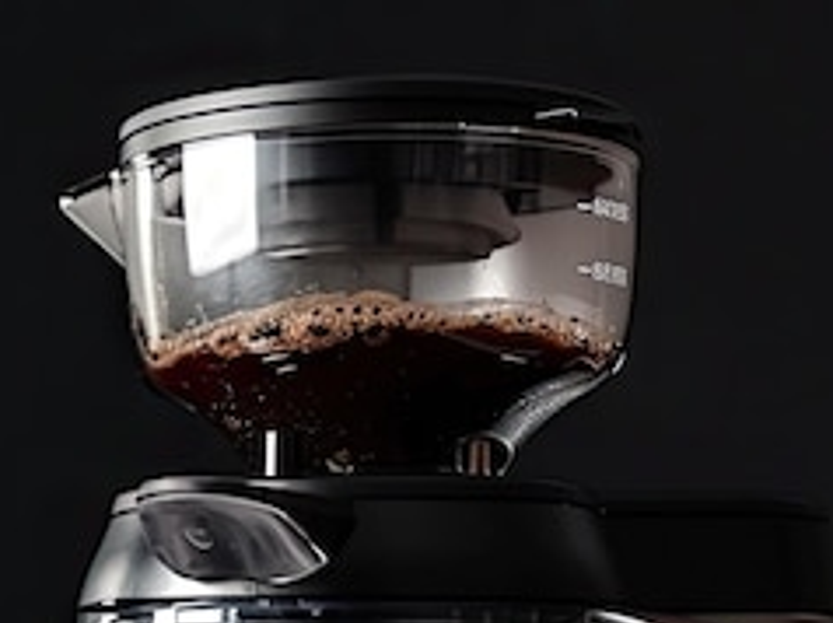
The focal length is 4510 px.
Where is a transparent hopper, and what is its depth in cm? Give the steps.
Location: (372, 267)
Edges: (64, 211), (631, 267)
Size in pixels = √((631 − 64)² + (267 − 211)²) = 570 px
Real size ≈ 15.9 cm
Depth = focal length × real size ÷ size in pixels = 4510 × 15.9 ÷ 570 = 125.8 cm
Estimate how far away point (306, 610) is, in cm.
123.6
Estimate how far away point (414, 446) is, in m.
1.286
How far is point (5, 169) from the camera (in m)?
1.593
